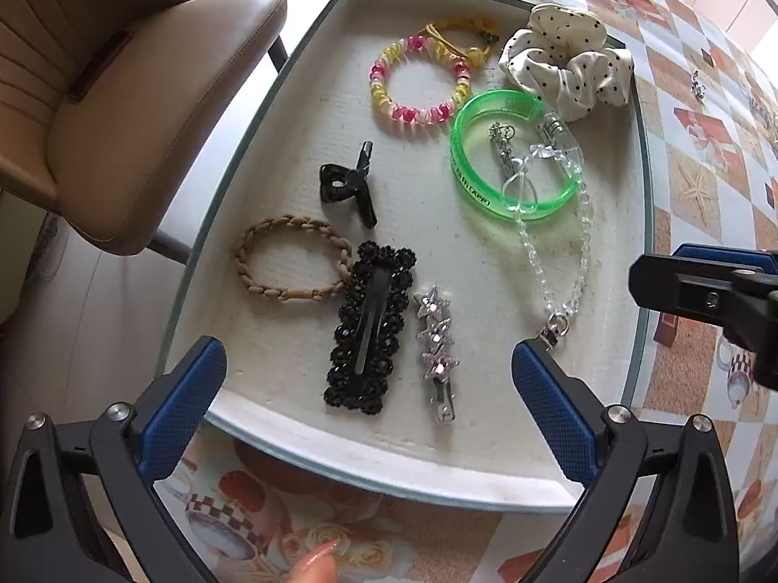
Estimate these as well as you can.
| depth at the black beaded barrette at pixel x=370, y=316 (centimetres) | 15.2 |
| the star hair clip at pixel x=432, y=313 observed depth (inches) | 6.1 |
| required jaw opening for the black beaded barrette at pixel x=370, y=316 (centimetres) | 2.6 |
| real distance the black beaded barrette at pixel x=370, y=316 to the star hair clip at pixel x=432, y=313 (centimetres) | 2.9 |
